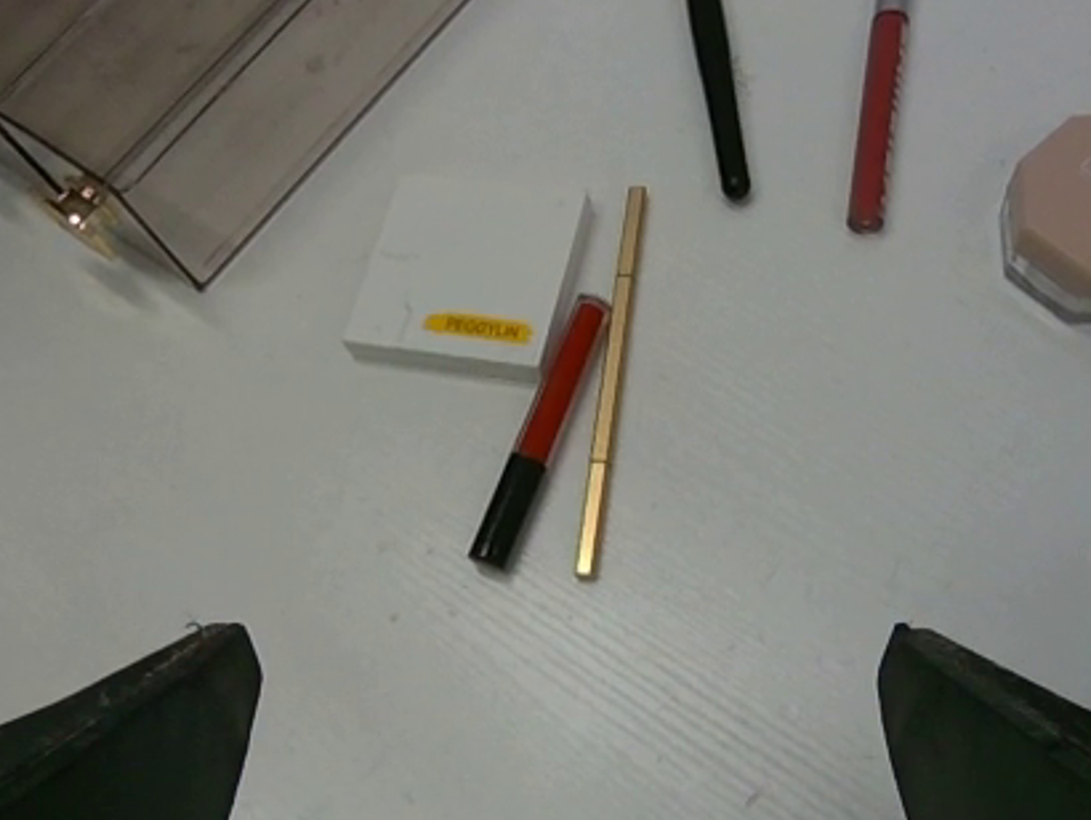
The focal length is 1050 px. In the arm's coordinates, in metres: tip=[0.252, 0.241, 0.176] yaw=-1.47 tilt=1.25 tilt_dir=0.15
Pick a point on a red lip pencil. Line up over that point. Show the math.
Red lip pencil: pixel (879, 107)
Spot straight below the gripper: (664, 800)
Error right in the picture ≈ 0.087 m
Error up in the picture ≈ 0.238 m
Picture right, in the arm's axes = (cos(yaw), sin(yaw)) = (cos(-1.47), sin(-1.47)) = (0.101, -0.995)
Picture up, in the arm's axes = (-sin(yaw), cos(yaw)) = (0.995, 0.101)
Move = error right × picture right + error up × picture up = 0.087 × (0.101, -0.995) + 0.238 × (0.995, 0.101) = (0.246, -0.063) m
Goal = tip + move = (0.252, 0.241) + (0.246, -0.063) = (0.498, 0.178) m
Distance to move = √(0.246² + (-0.063)²) = 0.254 m
Already lined up (within 0.02 m)? 0.254 ≥ 0.02, so no
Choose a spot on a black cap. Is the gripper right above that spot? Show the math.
Black cap: pixel (509, 512)
Spot straight below the gripper: (664, 800)
Error right in the picture ≈ -0.046 m
Error up in the picture ≈ 0.091 m
Picture right, in the arm's axes = (cos(yaw), sin(yaw)) = (cos(-1.47), sin(-1.47)) = (0.101, -0.995)
Picture up, in the arm's axes = (-sin(yaw), cos(yaw)) = (0.995, 0.101)
Move = error right × picture right + error up × picture up = -0.046 × (0.101, -0.995) + 0.091 × (0.995, 0.101) = (0.086, 0.055) m
Goal = tip + move = (0.252, 0.241) + (0.086, 0.055) = (0.338, 0.296) m
Distance to move = √(0.086² + 0.055²) = 0.102 m
Lined up (within 0.02 m)? 0.102 ≥ 0.02, so no
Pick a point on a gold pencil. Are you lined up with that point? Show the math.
Gold pencil: pixel (610, 387)
Spot straight below the gripper: (664, 800)
Error right in the picture ≈ -0.013 m
Error up in the picture ≈ 0.136 m
Picture right, in the arm's axes = (cos(yaw), sin(yaw)) = (cos(-1.47), sin(-1.47)) = (0.101, -0.995)
Picture up, in the arm's axes = (-sin(yaw), cos(yaw)) = (0.995, 0.101)
Move = error right × picture right + error up × picture up = -0.013 × (0.101, -0.995) + 0.136 × (0.995, 0.101) = (0.134, 0.027) m
Goal = tip + move = (0.252, 0.241) + (0.134, 0.027) = (0.386, 0.268) m
Distance to move = √(0.134² + 0.027²) = 0.137 m
Lined up (within 0.02 m)? 0.137 ≥ 0.02, so no
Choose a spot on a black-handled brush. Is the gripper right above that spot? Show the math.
Black-handled brush: pixel (698, 14)
Spot straight below the gripper: (664, 800)
Error right in the picture ≈ 0.026 m
Error up in the picture ≈ 0.294 m
Picture right, in the arm's axes = (cos(yaw), sin(yaw)) = (cos(-1.47), sin(-1.47)) = (0.101, -0.995)
Picture up, in the arm's axes = (-sin(yaw), cos(yaw)) = (0.995, 0.101)
Move = error right × picture right + error up × picture up = 0.026 × (0.101, -0.995) + 0.294 × (0.995, 0.101) = (0.295, 0.004) m
Goal = tip + move = (0.252, 0.241) + (0.295, 0.004) = (0.547, 0.245) m
Distance to move = √(0.295² + 0.004²) = 0.295 m
Lined up (within 0.02 m)? 0.295 ≥ 0.02, so no
